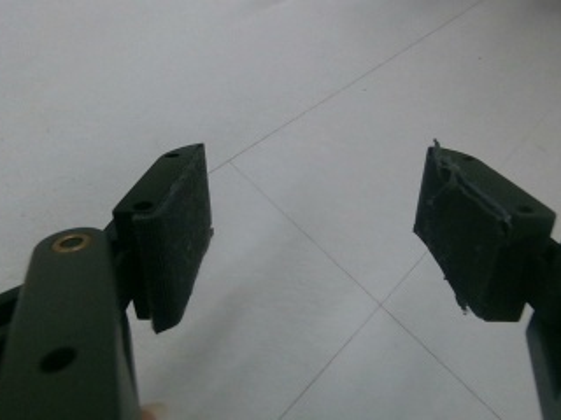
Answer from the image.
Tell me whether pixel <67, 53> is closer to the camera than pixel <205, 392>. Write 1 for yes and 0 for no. 0
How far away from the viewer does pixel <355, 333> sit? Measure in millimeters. around 145 mm
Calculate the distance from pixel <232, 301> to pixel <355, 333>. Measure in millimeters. around 49 mm
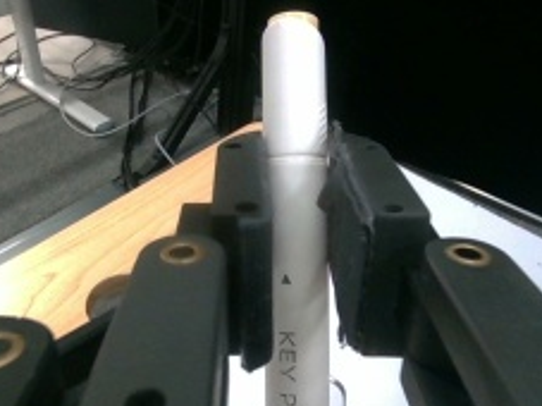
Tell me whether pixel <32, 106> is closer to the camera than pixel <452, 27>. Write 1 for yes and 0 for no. 0
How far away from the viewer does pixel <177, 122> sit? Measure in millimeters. around 1424 mm
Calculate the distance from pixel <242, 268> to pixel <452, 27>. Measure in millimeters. around 1091 mm
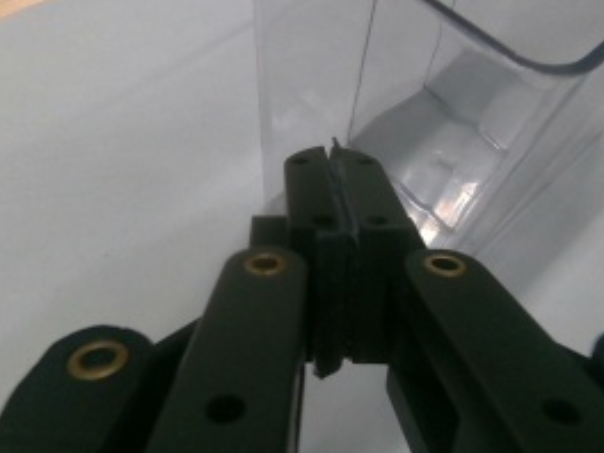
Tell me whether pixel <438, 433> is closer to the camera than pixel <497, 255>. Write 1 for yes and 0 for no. 1
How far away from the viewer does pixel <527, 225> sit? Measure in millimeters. around 166 mm
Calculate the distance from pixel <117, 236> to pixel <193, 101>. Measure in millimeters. around 61 mm
